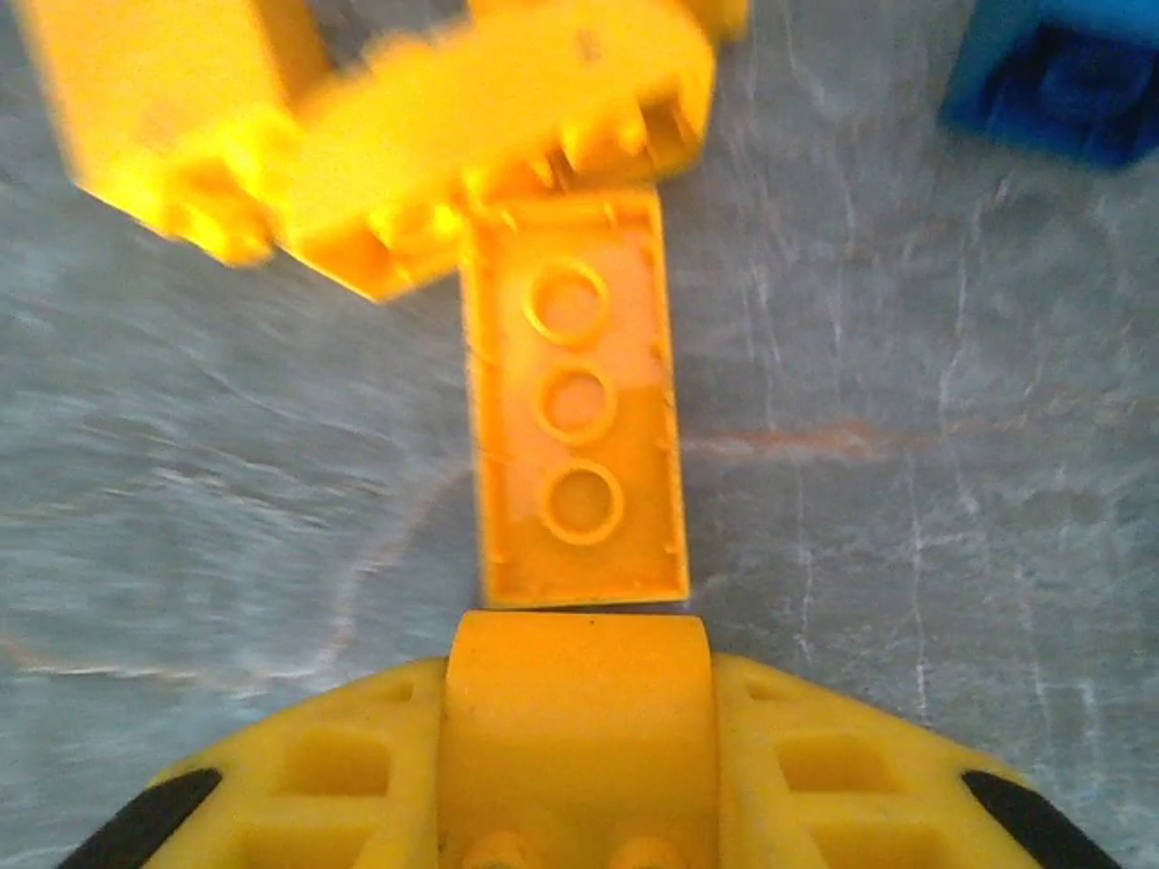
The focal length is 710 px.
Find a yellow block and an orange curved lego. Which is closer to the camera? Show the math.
Yellow block: at (565, 290), depth ≈ 11.5 cm
Orange curved lego: at (549, 98), depth ≈ 9.4 cm
Compare the depths: 9.4 < 11.5
Answer: orange curved lego
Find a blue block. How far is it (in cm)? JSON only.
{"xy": [1056, 76], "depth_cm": 10.3}
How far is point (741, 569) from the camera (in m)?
0.121
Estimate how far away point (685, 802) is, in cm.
7.5
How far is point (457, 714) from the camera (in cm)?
7.8
